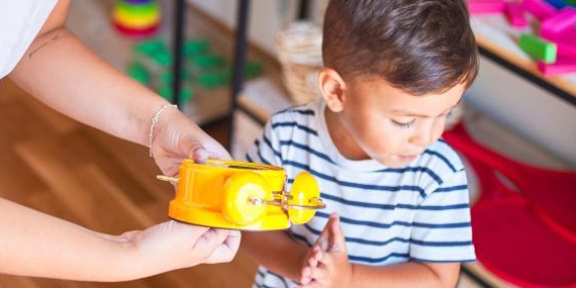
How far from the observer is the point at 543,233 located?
1.84 meters

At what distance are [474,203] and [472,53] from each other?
0.76 m

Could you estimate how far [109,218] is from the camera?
2.17 meters

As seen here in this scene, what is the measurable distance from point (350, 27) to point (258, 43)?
168 cm

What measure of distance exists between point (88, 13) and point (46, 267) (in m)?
2.20

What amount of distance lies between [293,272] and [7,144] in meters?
1.39

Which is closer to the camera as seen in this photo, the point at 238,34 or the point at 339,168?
the point at 339,168

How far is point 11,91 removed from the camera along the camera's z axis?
2648 mm

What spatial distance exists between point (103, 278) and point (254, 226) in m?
0.18

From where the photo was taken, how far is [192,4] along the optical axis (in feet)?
10.0

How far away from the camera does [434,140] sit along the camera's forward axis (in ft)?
3.86

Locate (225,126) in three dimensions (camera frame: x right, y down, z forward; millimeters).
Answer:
(-169, -47, 2582)

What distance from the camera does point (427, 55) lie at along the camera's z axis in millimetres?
1117

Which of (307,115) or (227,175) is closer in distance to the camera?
(227,175)

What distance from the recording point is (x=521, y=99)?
6.85 ft

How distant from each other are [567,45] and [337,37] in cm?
56

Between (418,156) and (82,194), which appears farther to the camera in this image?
(82,194)

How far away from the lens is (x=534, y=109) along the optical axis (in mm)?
2068

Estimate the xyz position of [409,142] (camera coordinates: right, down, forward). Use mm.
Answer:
(146, -2, 1171)

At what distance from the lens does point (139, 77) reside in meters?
2.62

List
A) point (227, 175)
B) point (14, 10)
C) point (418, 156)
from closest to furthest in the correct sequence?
1. point (14, 10)
2. point (227, 175)
3. point (418, 156)

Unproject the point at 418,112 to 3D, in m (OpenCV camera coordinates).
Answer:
(0.15, -0.04, 1.15)

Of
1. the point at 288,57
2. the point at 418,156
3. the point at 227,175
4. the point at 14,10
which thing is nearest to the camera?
the point at 14,10
